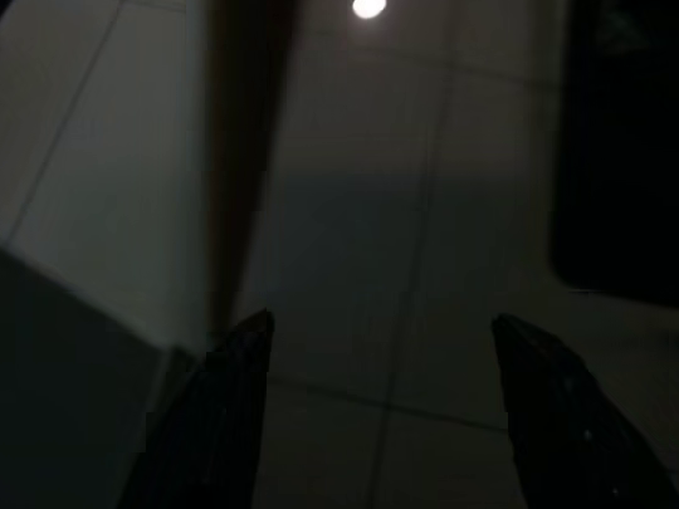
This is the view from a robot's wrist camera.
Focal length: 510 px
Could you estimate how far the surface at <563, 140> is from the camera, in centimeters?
84.6 cm

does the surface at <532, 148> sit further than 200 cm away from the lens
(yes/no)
no

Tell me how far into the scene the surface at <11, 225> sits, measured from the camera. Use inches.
31.2 in

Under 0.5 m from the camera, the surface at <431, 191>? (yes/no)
no

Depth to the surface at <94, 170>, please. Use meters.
0.814 m

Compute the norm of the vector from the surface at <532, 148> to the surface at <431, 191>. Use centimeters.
19.1 cm

